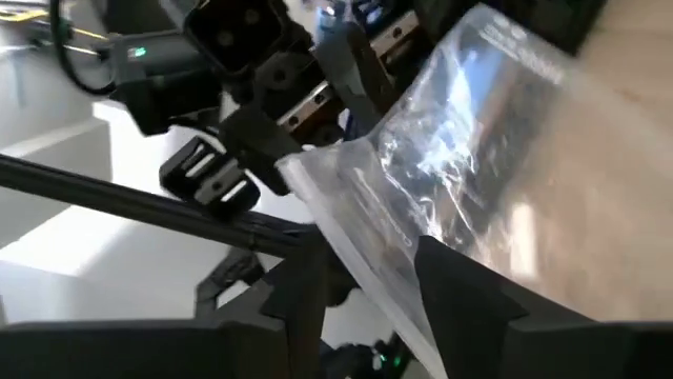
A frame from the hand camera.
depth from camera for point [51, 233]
Around 2.684 m.
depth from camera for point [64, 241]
Around 2.657 m.
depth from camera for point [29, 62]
Around 2.466 m.
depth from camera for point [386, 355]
Around 0.612 m.
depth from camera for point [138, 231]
Around 2.855 m.
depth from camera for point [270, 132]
Around 0.179 m.
